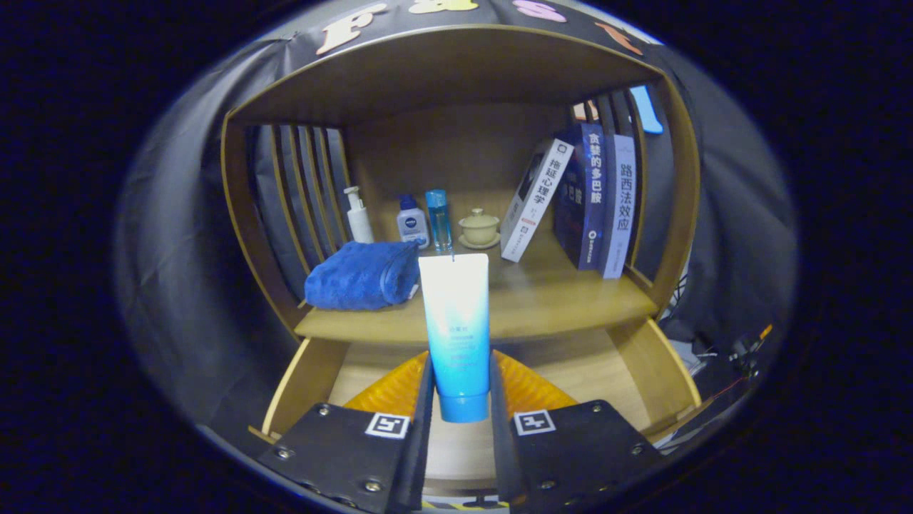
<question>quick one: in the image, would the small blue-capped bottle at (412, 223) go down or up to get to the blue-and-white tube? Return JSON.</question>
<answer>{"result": "down"}</answer>
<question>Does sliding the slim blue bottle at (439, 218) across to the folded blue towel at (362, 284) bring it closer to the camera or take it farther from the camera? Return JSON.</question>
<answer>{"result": "closer"}</answer>
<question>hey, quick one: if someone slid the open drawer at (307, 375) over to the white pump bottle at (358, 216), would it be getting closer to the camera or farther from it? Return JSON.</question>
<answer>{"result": "farther"}</answer>
